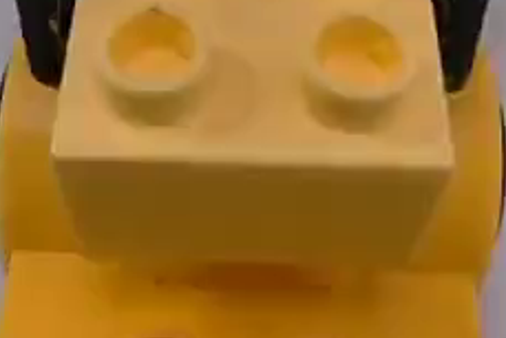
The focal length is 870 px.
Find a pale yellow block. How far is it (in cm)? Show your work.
Position in the image: (255, 54)
Edges: (68, 60), (441, 65)
Size in the image = √((441 - 68)² + (65 - 60)²) = 373 px
Physical size ≈ 3.2 cm
Distance = focal length × physical size / size in the image = 870 × 3.2 / 373 = 7.5 cm
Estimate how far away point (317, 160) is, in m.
0.07
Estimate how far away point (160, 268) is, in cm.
9.1
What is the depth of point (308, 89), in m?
0.07
